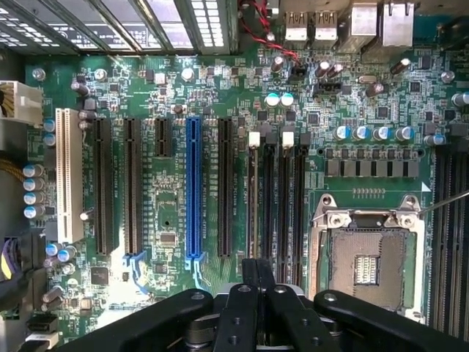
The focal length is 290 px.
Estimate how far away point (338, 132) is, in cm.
18.3
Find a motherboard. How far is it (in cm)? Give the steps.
Pixel: (179, 168)
Opposite edges: (25, 200), (434, 181)
Size in the image = sqrt((434 - 25)**2 + (200 - 181)**2) = 409 px
True size ~ 27.1 cm
Distance = focal length * true size / size in the image = 290 * 27.1 / 409 = 19.2 cm
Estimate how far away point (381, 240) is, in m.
0.191
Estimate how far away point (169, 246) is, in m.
0.197
